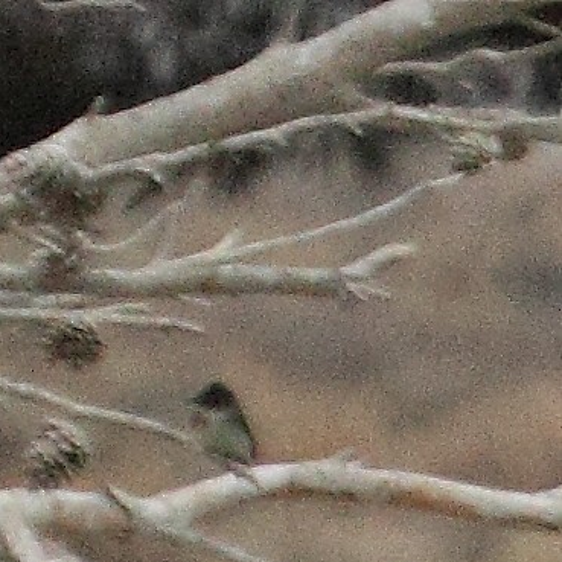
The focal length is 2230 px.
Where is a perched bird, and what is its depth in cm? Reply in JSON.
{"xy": [221, 425], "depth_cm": 180.6}
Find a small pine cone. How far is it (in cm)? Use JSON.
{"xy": [63, 194], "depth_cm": 143.2}
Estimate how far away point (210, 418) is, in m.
1.79
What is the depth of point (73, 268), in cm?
156.3
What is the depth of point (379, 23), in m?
1.92
